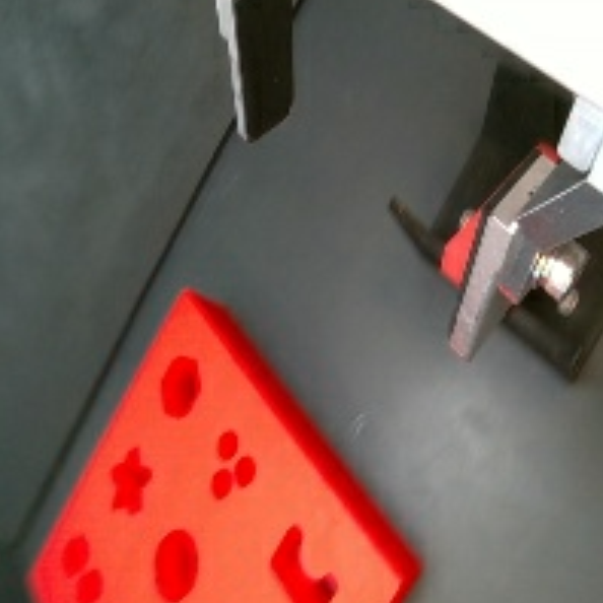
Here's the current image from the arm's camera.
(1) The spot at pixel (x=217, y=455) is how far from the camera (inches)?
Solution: Somewhere near 13.4in.
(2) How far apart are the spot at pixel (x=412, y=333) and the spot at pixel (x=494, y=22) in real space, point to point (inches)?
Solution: About 10.7in, straight-line.
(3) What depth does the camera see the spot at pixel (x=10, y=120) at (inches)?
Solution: It's roughly 16.3in from the lens.
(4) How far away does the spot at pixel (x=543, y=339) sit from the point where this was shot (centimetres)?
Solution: 23.9cm from the camera.
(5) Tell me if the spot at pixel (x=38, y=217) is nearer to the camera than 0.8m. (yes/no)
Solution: yes
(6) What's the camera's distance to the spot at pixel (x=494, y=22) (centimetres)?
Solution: It's about 7.6cm away.
